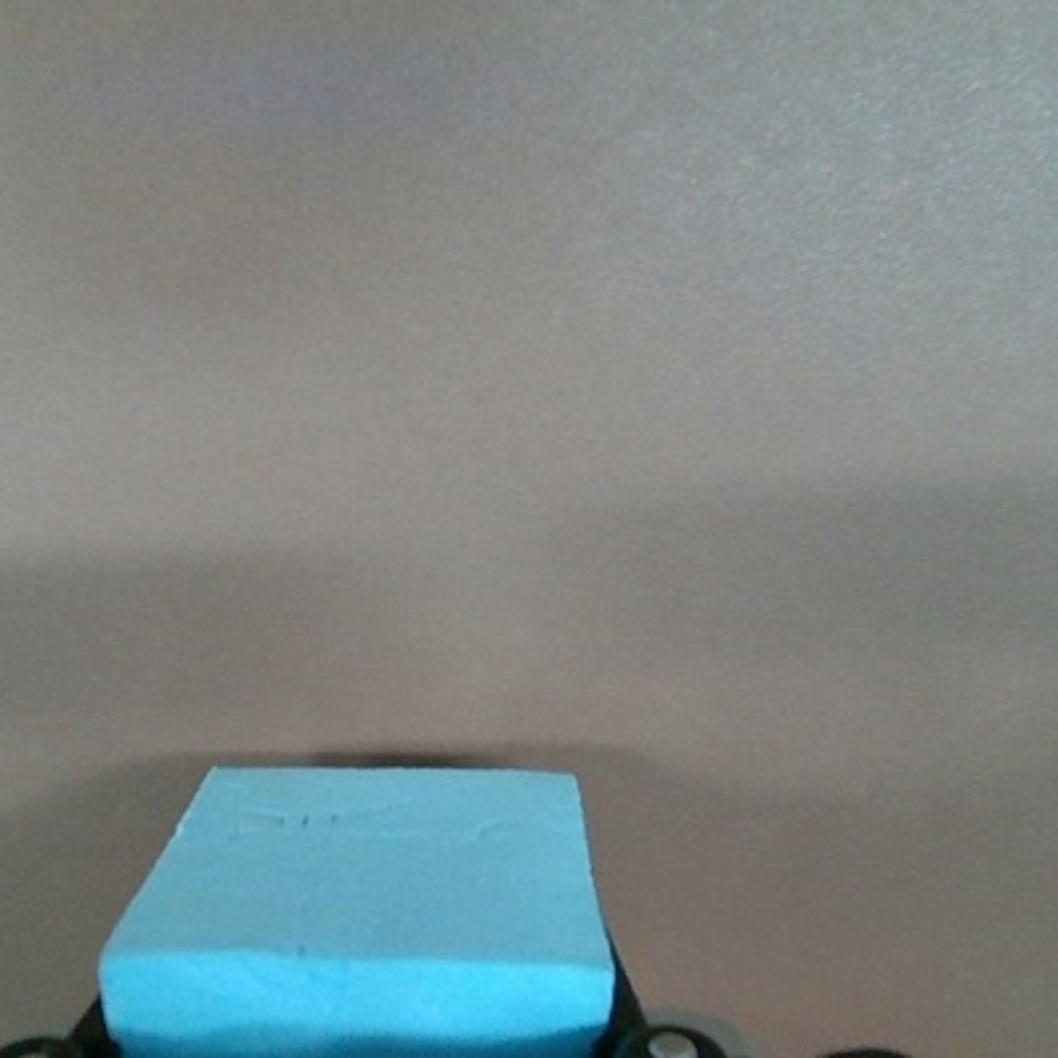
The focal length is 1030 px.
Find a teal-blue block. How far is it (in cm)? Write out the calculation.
Location: (353, 969)
Opposite edges: (102, 987), (611, 987)
Span in the image = 611 - 102 = 509 px
True span ≈ 5.8 cm
Distance from the camera = focal length × true span / span in the image = 1030 × 5.8 / 509 = 11.7 cm
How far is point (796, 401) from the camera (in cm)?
18.7
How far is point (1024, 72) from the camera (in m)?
0.176
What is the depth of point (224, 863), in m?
0.136
